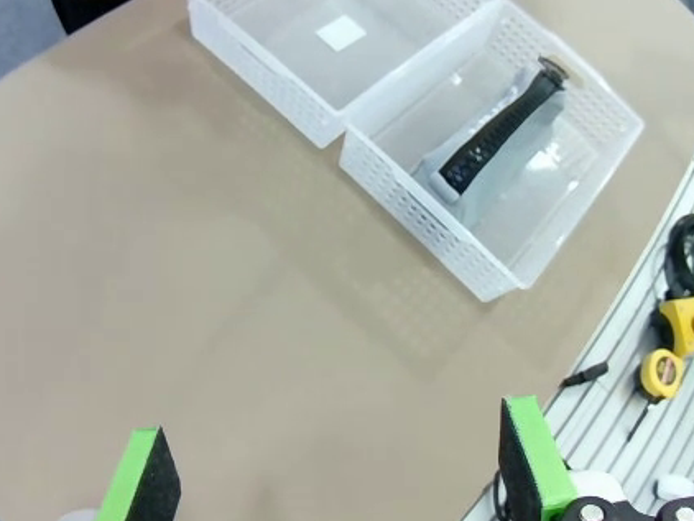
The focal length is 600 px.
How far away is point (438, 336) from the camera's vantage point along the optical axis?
0.53 m

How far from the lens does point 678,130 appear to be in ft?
2.42

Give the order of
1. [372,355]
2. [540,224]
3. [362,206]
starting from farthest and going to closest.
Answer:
[540,224] → [362,206] → [372,355]

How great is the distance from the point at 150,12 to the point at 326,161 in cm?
26.2

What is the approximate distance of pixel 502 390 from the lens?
526mm

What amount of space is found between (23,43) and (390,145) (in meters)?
1.52

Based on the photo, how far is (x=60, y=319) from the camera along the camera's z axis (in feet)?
1.48

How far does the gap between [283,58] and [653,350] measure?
615 millimetres

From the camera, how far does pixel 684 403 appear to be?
73.4 cm

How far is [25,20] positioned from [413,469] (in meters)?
1.81

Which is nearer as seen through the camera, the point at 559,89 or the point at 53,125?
the point at 53,125

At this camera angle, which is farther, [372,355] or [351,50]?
[351,50]

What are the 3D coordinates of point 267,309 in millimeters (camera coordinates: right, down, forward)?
(-67, 42, 500)

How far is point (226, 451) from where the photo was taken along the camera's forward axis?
44.7 cm

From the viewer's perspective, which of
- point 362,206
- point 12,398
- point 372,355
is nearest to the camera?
point 12,398

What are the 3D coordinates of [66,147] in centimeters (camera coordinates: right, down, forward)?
(-26.0, -10.7, 50.7)

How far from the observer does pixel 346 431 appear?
1.567 feet

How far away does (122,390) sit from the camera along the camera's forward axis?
1.454 ft

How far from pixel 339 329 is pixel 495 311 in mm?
155

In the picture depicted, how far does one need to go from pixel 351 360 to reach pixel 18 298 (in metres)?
0.29

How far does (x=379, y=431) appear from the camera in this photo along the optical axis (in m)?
0.48

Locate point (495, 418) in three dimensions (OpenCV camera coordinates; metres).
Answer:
(0.135, 0.141, 0.515)

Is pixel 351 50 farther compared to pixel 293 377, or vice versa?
pixel 351 50
